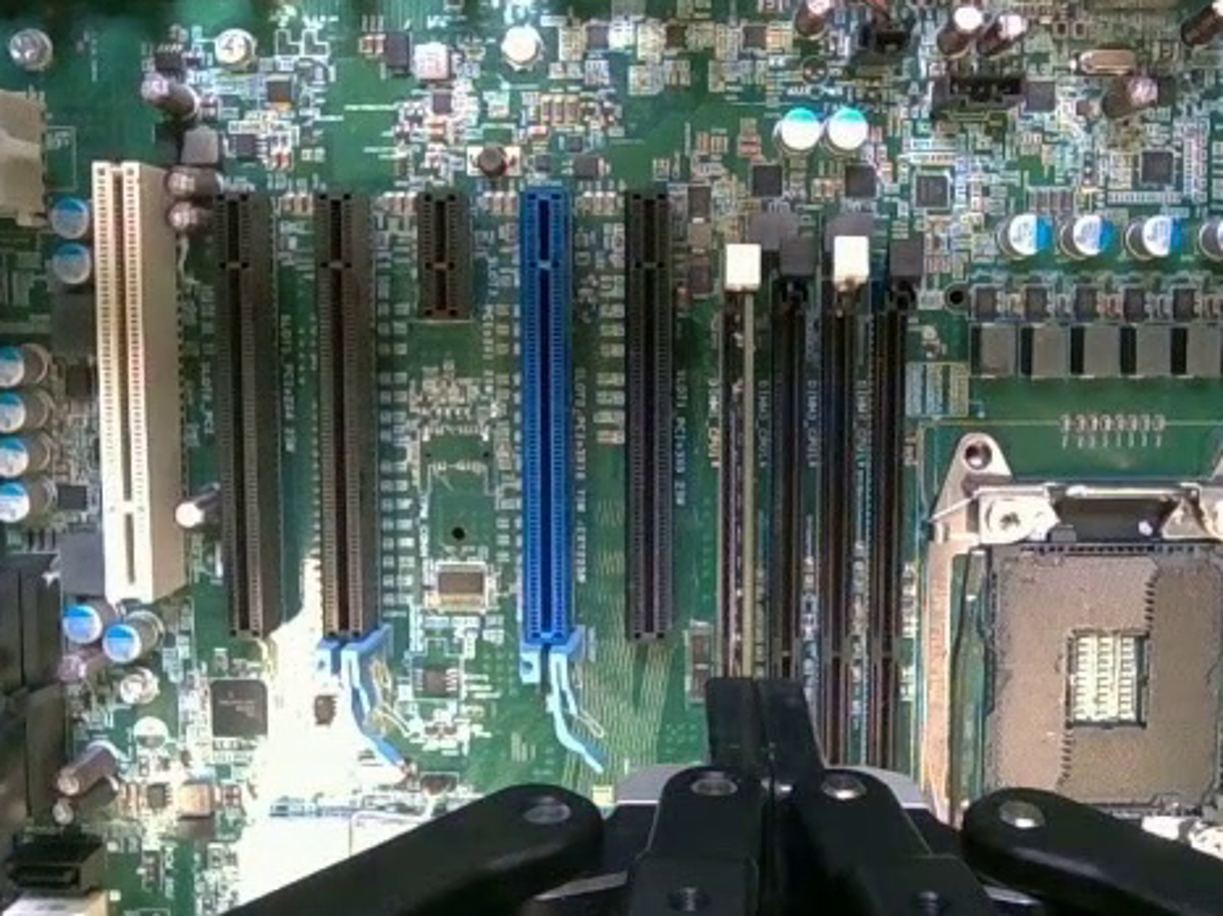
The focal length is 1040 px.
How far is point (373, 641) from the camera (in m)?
0.212
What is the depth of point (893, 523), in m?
0.212
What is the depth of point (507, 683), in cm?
21.7
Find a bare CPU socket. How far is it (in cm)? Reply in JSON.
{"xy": [1098, 652], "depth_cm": 21.3}
